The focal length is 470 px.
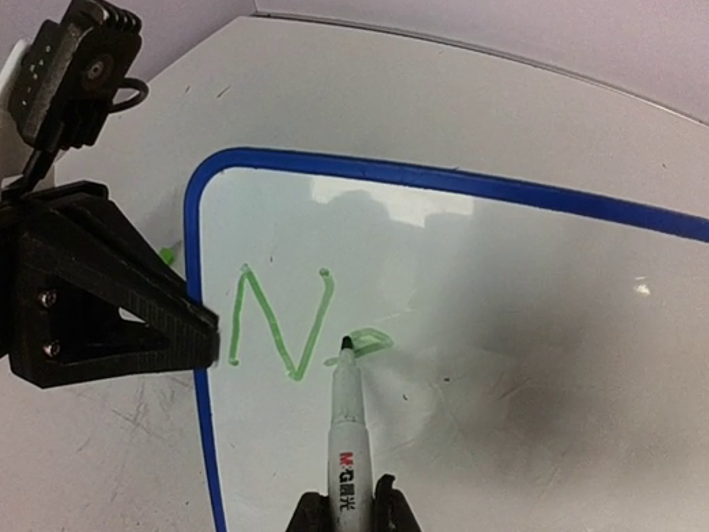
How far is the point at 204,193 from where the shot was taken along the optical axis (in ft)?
0.449

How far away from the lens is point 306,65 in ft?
1.771

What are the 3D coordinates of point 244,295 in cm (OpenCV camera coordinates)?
(-3.5, 0.9, 14.4)

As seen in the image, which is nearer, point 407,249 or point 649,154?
point 407,249

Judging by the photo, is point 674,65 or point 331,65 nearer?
point 674,65

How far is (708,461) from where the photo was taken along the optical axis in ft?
0.377

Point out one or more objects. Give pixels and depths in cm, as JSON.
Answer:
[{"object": "whiteboard", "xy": [536, 355], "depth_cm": 12.3}, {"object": "white marker", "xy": [349, 445], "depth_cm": 9.8}]

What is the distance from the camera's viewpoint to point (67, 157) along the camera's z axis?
20.12 inches

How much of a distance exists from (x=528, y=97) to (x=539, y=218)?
0.397m

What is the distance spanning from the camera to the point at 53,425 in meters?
0.296

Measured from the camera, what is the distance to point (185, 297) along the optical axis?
0.150m

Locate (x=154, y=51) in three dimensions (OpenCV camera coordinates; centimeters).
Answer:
(-29.2, -31.8, 59.8)

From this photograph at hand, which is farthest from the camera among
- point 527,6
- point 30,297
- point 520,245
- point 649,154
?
point 527,6

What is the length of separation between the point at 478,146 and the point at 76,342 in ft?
1.191

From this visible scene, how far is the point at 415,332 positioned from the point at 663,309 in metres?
0.071

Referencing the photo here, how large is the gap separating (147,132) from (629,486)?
560mm

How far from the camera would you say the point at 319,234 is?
5.14 inches

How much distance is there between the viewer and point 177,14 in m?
0.599
